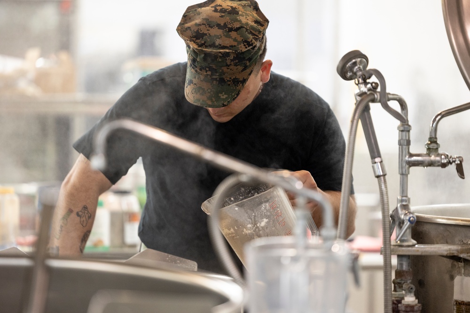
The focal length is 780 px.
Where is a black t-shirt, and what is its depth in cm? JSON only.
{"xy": [240, 138], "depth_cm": 189.9}
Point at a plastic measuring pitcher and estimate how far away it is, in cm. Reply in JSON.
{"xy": [255, 216], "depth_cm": 146.4}
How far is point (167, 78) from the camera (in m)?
1.90
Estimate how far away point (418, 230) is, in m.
1.49
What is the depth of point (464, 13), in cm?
167.6
